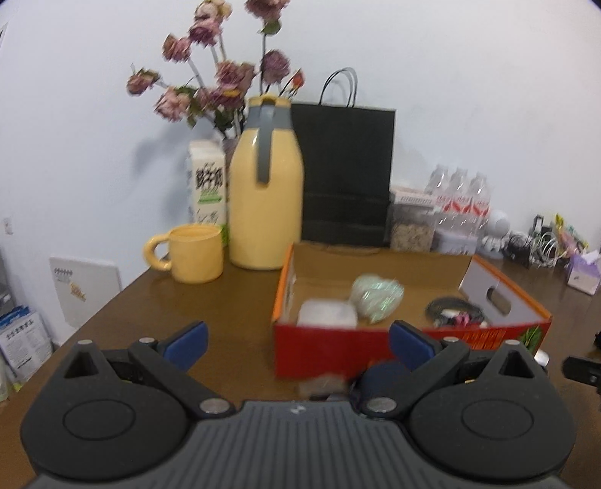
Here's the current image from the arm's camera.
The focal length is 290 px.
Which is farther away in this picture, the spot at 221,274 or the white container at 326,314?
The spot at 221,274.
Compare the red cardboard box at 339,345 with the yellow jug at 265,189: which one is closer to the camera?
The red cardboard box.
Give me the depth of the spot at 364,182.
About 23.4 inches.
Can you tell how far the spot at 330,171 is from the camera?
About 23.7 inches.
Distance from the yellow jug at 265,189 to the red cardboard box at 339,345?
About 12.1 inches.
